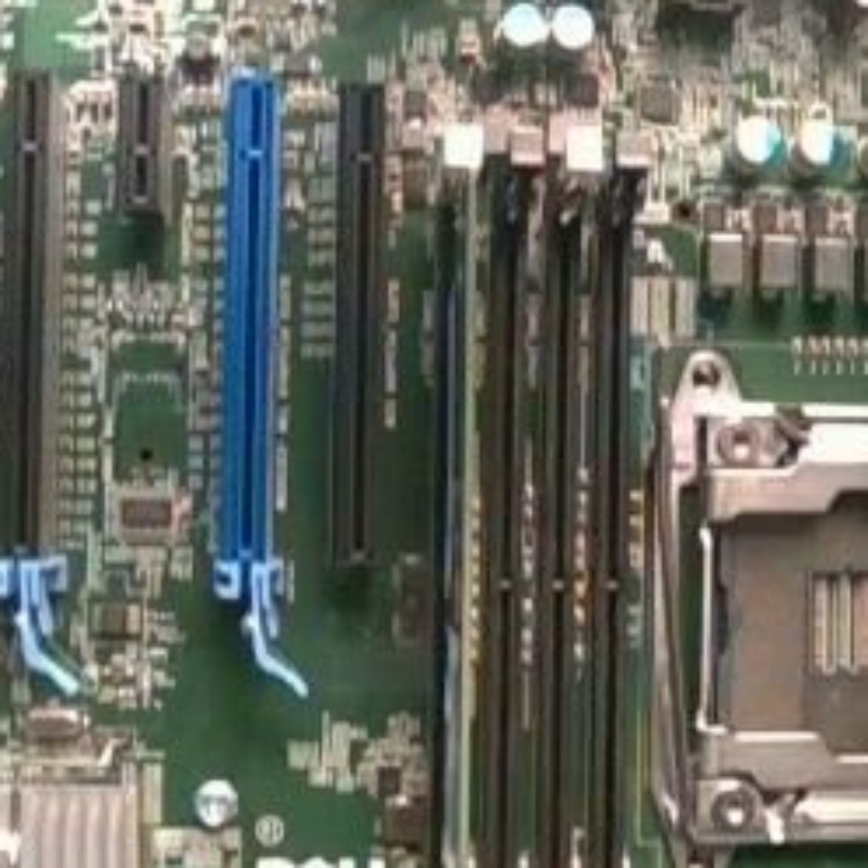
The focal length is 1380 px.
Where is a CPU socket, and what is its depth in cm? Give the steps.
Position in the image: (834, 617)
Opposite edges: (838, 406), (843, 840)
Apparent size = sqrt((843 - 838)^2 + (840 - 406)^2) = 434 px
True size ≈ 8.4 cm
Depth = focal length * true size / apparent size = 1380 * 8.4 / 434 = 26.7 cm
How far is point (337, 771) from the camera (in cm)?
26.4
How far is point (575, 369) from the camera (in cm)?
26.6
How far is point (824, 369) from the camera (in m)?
0.273
